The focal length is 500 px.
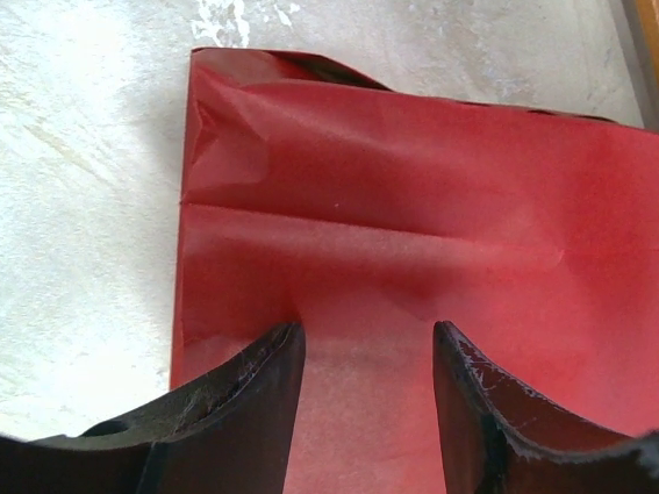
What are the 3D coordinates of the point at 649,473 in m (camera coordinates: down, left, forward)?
(0.016, -0.022, 0.032)

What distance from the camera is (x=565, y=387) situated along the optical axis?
0.610ft

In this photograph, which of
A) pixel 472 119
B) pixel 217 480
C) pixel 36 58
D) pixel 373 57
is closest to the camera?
pixel 217 480

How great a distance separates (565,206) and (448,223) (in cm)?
4.4

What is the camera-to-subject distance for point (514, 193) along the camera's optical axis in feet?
0.53

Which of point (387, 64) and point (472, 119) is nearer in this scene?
point (472, 119)

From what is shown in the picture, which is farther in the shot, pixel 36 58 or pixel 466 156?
pixel 36 58

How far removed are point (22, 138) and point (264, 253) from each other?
0.317 ft

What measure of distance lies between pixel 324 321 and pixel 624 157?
117 millimetres

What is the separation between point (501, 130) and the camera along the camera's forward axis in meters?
0.15

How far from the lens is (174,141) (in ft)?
0.64

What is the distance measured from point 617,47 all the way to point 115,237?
246 millimetres

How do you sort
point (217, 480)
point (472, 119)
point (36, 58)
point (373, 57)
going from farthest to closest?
point (373, 57) > point (36, 58) > point (472, 119) > point (217, 480)

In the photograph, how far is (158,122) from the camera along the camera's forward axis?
19.2 centimetres

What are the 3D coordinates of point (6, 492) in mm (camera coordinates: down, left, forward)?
(19, 24, 41)

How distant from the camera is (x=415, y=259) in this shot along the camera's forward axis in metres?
0.16

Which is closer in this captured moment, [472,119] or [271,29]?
[472,119]

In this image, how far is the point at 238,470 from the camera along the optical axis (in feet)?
0.28

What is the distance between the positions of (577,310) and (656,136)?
0.07 metres

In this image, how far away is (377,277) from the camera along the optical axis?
6.37 inches

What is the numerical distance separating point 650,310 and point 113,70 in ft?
0.72

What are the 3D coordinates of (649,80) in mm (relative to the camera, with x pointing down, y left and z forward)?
(-84, -162, 234)

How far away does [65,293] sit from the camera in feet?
0.65
